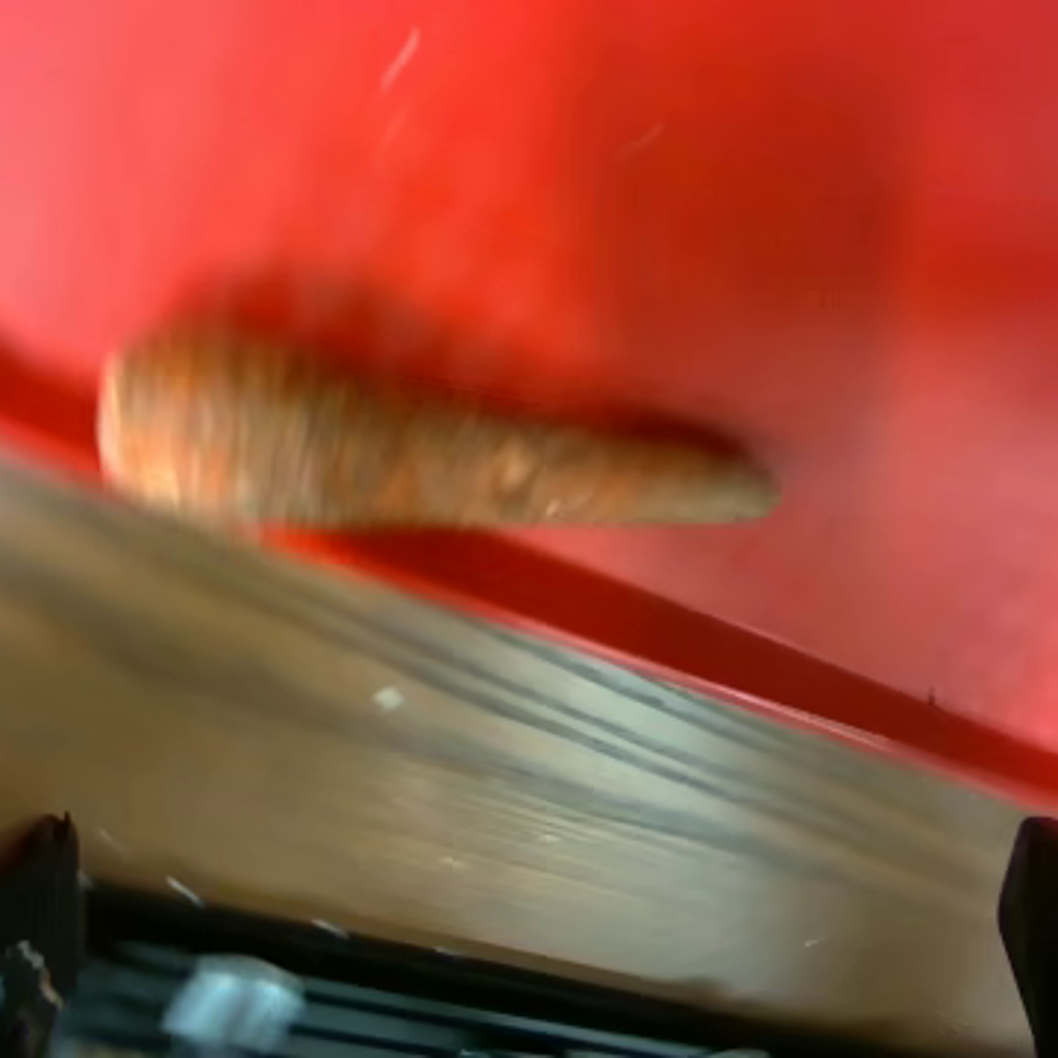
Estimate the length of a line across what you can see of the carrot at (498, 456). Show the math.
Real span ≈ 14.1 cm
Endpoints: (102, 417), (772, 484)
Span in the image = √((772 - 102)² + (484 - 417)²) = 673 px
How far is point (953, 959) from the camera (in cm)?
39.0
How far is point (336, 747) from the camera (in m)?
0.267
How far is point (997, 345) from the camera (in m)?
0.221
